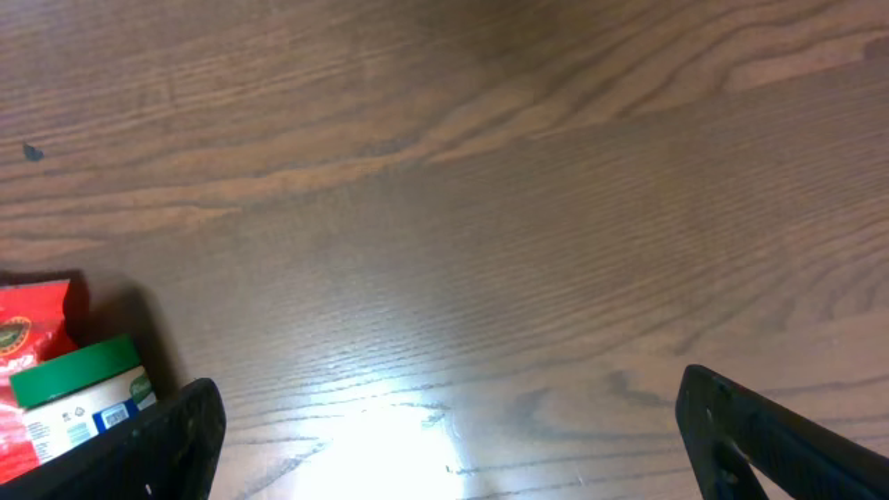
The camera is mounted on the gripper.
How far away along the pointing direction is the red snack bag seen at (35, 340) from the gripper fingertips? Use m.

About 0.176 m, forward only.

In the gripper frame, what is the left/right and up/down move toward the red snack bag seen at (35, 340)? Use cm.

It's 27.6 cm left and 11.2 cm down.

